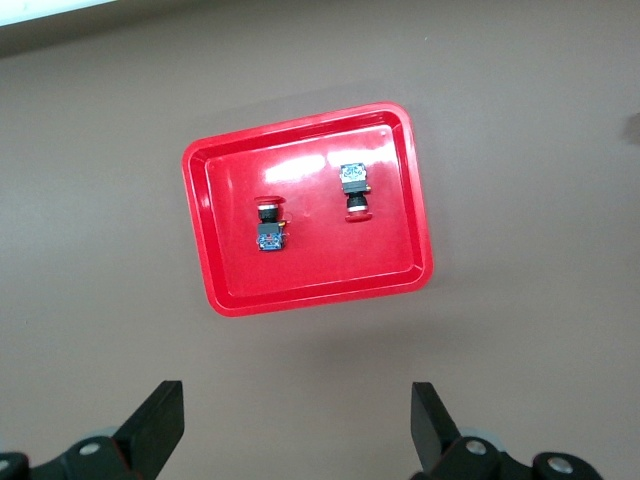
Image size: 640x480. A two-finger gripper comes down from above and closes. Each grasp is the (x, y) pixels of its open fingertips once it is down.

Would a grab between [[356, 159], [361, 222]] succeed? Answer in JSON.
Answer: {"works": true}

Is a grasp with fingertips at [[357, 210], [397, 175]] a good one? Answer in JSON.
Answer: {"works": false, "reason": "finger_hits_object"}

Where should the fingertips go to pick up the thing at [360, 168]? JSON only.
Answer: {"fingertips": [[338, 195], [376, 187]]}

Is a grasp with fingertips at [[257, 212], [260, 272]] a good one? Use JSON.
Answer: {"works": false, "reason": "finger_hits_object"}

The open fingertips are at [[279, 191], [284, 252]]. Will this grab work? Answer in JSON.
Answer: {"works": true}

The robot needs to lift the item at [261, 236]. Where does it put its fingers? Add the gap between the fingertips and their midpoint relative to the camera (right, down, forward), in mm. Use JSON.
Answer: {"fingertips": [[255, 224], [292, 221]], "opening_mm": 56, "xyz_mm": [-73, -32, 575]}

